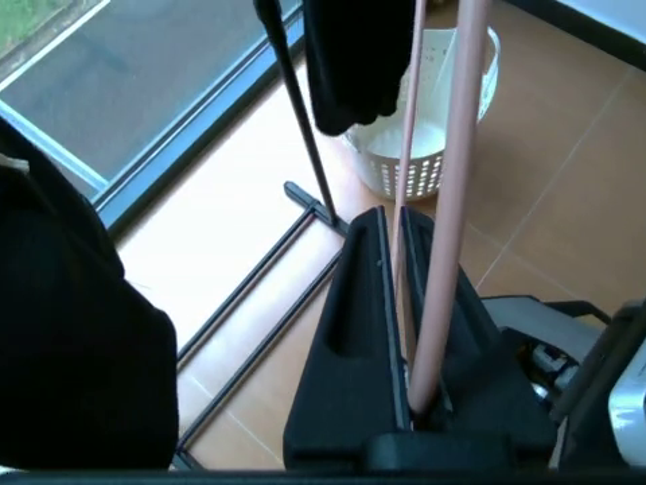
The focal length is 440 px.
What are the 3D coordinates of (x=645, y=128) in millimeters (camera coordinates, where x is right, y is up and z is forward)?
(1061, 376, 1350)

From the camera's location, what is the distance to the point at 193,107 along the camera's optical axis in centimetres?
149.8

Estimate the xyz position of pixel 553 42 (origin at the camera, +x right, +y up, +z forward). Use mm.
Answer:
(874, 761, 1584)

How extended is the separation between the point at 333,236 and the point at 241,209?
1.070 feet

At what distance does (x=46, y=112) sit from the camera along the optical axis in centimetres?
114.0

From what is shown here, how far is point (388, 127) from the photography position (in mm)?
1473

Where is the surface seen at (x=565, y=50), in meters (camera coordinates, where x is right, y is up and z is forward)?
(0.906, 0.719, 1.556)

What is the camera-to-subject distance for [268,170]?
1536mm

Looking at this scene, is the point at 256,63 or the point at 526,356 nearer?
the point at 526,356

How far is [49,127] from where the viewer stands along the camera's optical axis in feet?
3.837

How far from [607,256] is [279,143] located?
1.121m

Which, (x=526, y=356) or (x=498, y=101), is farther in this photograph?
(x=498, y=101)

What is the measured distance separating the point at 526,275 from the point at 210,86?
118.8 cm

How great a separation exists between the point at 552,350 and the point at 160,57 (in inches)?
51.65

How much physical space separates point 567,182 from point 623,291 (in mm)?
384

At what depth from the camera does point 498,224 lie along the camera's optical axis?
1.346 metres

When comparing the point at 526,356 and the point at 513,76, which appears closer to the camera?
the point at 526,356

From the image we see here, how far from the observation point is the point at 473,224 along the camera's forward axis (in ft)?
4.471

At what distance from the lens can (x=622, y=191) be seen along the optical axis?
1.282 m

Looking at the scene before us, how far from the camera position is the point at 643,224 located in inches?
48.25

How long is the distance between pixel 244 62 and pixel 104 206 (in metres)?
0.675
